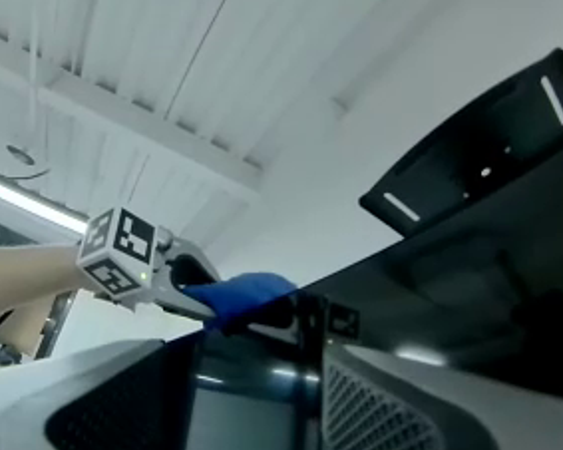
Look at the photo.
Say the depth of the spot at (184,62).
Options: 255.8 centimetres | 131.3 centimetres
131.3 centimetres

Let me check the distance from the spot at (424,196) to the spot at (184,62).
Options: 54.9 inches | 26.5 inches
54.9 inches

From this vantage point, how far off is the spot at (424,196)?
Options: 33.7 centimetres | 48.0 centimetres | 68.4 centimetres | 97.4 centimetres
33.7 centimetres

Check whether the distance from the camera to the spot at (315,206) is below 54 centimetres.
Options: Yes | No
No

